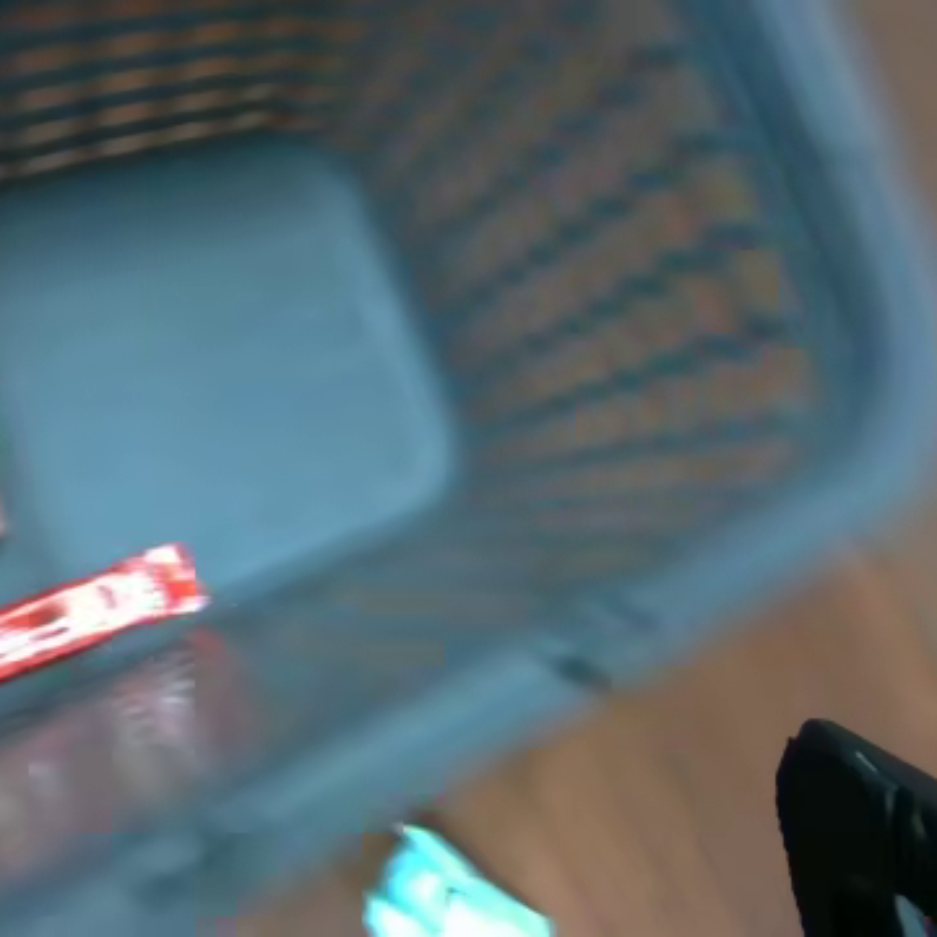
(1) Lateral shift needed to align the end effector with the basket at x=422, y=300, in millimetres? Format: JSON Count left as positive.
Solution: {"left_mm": -31}
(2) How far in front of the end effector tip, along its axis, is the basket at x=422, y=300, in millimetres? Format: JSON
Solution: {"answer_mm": 386}
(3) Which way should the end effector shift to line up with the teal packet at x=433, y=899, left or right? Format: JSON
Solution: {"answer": "right"}
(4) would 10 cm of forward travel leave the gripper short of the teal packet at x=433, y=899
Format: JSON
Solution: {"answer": true}
